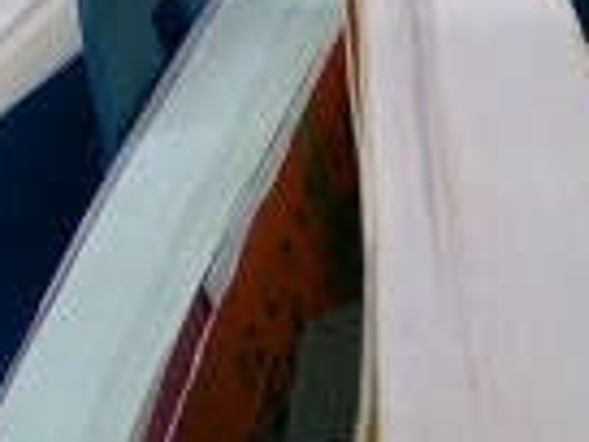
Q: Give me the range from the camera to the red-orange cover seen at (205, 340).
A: 11 cm
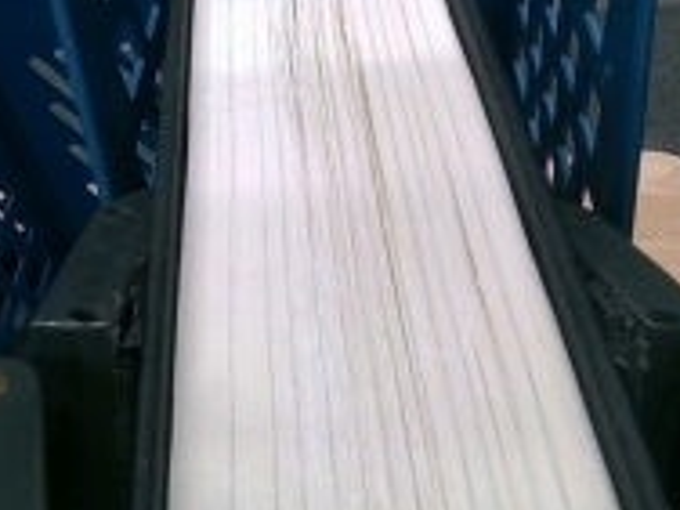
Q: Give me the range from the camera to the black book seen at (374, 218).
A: 9 cm
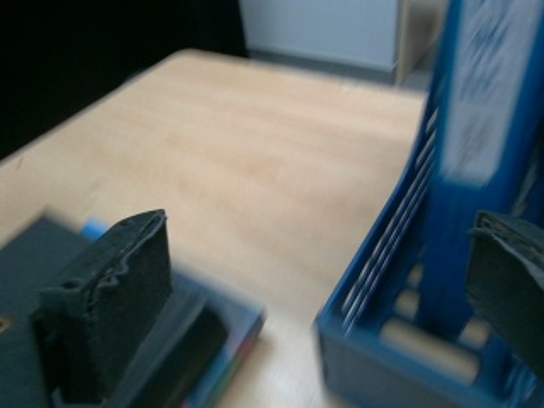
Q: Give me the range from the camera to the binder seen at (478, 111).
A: 12 cm
